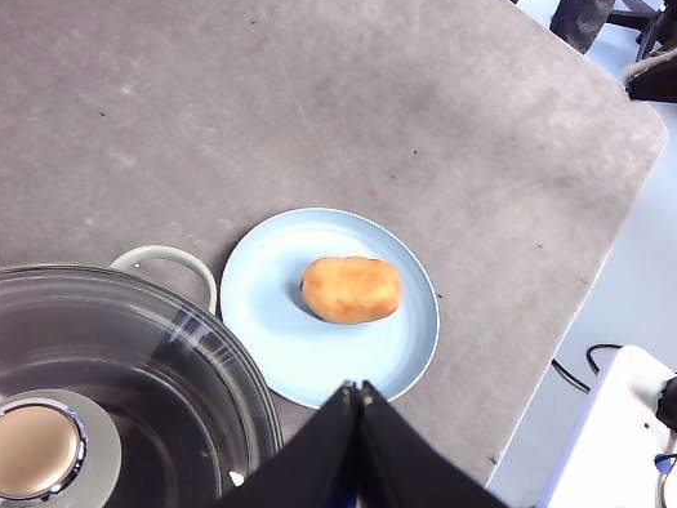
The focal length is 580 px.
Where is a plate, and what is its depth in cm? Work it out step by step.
Position in the image: (284, 346)
Endpoints: (268, 218), (396, 397)
Span in the image = √((396 − 268)² + (397 − 218)²) = 220 px
Real span ≈ 20.6 cm
Distance = focal length × real span ÷ span in the image = 580 × 20.6 ÷ 220 = 54.3 cm
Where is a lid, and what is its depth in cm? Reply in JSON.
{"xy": [78, 399], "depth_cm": 28.6}
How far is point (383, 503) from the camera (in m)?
0.090
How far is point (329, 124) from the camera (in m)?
0.655
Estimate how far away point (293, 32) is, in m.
0.708
